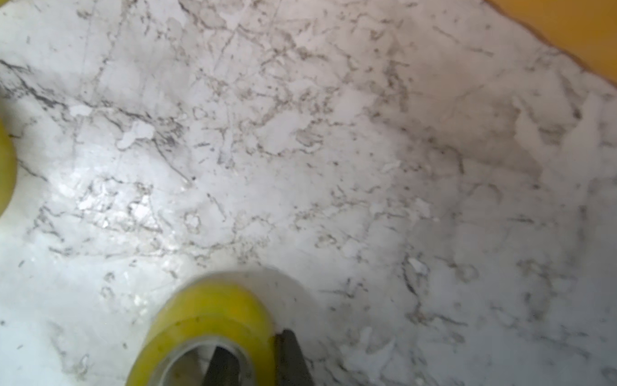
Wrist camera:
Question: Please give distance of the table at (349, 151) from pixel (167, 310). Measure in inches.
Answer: 2.9 in

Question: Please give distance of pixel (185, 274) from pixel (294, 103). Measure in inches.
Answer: 2.5 in

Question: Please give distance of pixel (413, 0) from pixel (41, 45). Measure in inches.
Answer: 4.6 in

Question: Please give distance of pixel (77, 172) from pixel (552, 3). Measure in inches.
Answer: 6.1 in

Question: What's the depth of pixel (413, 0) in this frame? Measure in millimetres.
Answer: 100 mm

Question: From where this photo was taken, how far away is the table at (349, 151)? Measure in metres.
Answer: 0.101 m

